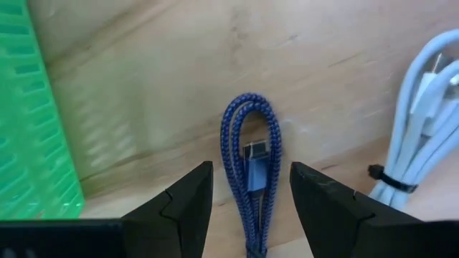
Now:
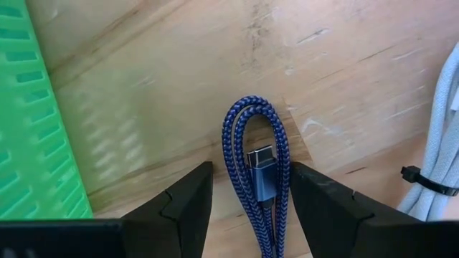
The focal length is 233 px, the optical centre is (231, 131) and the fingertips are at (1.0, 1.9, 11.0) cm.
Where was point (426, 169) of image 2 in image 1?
[388, 167]
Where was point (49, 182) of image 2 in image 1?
[43, 165]
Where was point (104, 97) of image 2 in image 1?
[97, 89]
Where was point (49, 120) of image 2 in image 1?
[44, 110]
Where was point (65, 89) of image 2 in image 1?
[61, 81]
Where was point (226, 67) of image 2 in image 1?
[210, 66]
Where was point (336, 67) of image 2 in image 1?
[311, 69]
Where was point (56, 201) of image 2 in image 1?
[49, 183]
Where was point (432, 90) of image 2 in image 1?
[396, 95]
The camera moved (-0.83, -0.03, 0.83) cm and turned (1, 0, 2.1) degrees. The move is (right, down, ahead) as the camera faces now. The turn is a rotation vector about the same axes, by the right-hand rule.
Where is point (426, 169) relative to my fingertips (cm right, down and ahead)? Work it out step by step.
Match in image 1: (388, 167)
Lens distortion: small
Without the rotation = (388, 167) rotated by (-1, 0, -2.1) degrees = (390, 165)
Parallax in x = 390 - 426 = -36 px
Pixels from centre = 390 - 231 = 159 px
Depth = (focal length * move right - pixels from centre * move ahead) / parallax = (233 * (-0.83) - 159 * 0.83) / (-36) = (-193.39 - 131.97) / (-36) = -325.36 / (-36) = 9.0 cm
Right of the camera = (x - centre x) * depth / focal length = (426 - 231) * 9.0 / 233 = 7.5 cm
Down from the camera = (y - centre y) * depth / focal length = (169 - 131) * 9.0 / 233 = 1.5 cm
From the fingertips = (right, down, depth) - fingertips = (7.5, 1.5, 9.0) - (1.0, 1.9, 11.0) = (6.5, -0.4, -2.0) cm
Is that point where the fingertips would close? no
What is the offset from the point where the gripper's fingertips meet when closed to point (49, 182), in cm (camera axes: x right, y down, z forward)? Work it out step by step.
Match in image 1: (43, 165)
Lens distortion: small
Without the rotation = (43, 165) rotated by (-1, 0, -2.1) degrees = (44, 176)
Parallax in y = 176 - 182 = -6 px, too small to triangulate
Estimated depth ~ 9.0 cm
Right of the camera ~ -7.2 cm
Down from the camera ~ 2.0 cm
From the fingertips = (right, down, depth) - fingertips = (-7.2, 2.0, 9.0) - (1.0, 1.9, 11.0) = (-8.2, 0.1, -2.0) cm
Is that point where the fingertips would close? no
